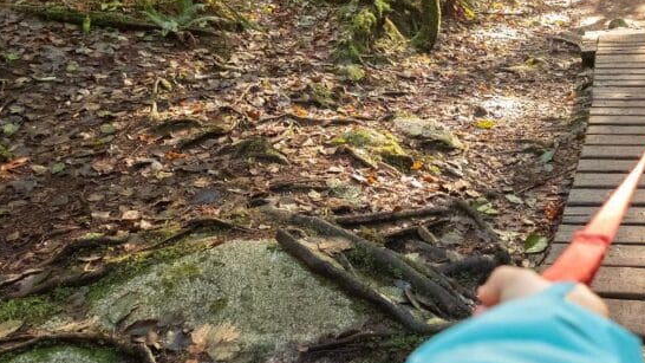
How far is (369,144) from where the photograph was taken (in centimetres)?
660

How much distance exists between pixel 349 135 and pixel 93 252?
2.78 meters

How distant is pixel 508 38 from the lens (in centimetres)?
1237

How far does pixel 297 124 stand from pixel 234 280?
10.1 feet

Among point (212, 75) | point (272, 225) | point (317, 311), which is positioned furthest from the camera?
point (212, 75)

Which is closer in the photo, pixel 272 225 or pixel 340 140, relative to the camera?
pixel 272 225

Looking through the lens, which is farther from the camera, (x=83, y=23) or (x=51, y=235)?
(x=83, y=23)

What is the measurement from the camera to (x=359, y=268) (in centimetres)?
436

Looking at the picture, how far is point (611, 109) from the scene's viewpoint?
7.39 m

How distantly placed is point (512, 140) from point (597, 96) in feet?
4.26

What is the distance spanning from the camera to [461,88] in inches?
371

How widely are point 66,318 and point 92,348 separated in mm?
359

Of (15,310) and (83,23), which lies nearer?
(15,310)

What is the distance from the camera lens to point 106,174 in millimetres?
5871

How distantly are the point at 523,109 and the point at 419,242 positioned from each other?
4.58 meters

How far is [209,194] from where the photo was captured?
5512mm

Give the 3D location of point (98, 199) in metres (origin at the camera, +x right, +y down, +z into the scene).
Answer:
(-1.68, 0.12, 5.53)

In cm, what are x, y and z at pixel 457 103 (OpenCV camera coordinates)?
(176, -101, 878)

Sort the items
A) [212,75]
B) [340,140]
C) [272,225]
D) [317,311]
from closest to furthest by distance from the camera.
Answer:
[317,311] → [272,225] → [340,140] → [212,75]

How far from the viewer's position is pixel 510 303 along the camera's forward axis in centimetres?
83

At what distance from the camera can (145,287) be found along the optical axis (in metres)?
4.19

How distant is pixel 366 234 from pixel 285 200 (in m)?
0.80

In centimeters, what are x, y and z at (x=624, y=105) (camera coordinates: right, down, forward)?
(344, -85, 746)
